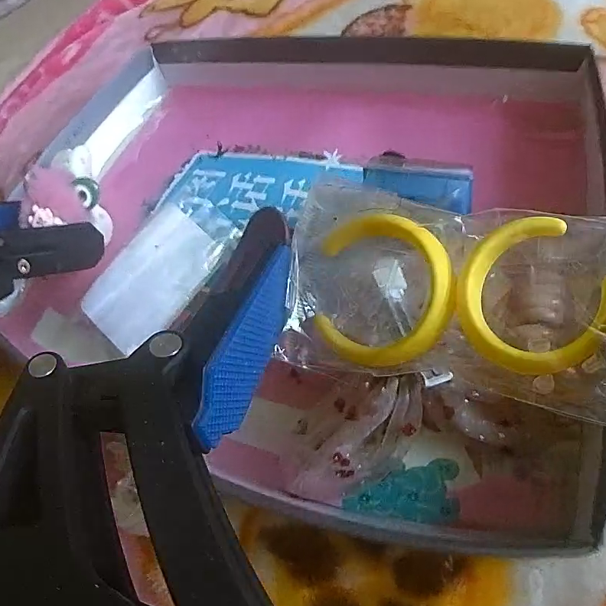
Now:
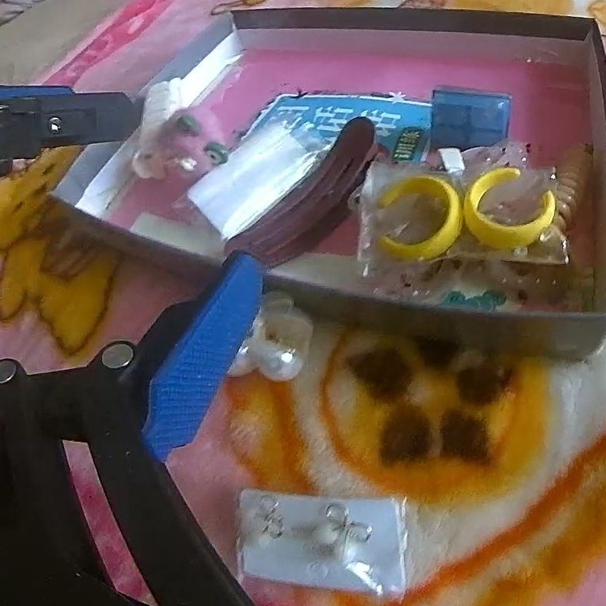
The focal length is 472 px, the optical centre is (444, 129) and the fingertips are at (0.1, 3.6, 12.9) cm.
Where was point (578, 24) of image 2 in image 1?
[568, 52]
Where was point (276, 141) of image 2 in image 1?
[175, 228]
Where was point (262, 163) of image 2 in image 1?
[161, 258]
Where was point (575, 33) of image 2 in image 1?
[564, 63]
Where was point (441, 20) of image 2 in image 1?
[397, 50]
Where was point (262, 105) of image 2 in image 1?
[176, 168]
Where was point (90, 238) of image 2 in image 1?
out of view
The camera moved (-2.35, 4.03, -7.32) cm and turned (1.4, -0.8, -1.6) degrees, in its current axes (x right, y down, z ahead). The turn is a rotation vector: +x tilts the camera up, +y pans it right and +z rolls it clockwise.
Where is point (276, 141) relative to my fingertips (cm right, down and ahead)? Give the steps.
Same point in image 1: (175, 228)
Lens distortion: too large to triangulate
Estimated depth ~ 25.6 cm
Right of the camera ~ -9.5 cm
Down from the camera ~ 0.7 cm
From the fingertips = (right, down, depth) - fingertips = (-9.5, 0.7, 25.6) - (0.1, 3.6, 12.9) = (-9.6, -2.9, 12.7) cm
If I closed now, would that point be between the fingertips? no
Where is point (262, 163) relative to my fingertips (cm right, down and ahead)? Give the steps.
Same point in image 1: (161, 258)
Lens distortion: too large to triangulate
Estimated depth ~ 24.6 cm
Right of the camera ~ -10.0 cm
Down from the camera ~ 1.9 cm
From the fingertips = (right, down, depth) - fingertips = (-10.0, 1.9, 24.6) - (0.1, 3.6, 12.9) = (-10.1, -1.7, 11.7) cm
If I closed now, would that point be between the fingertips? no
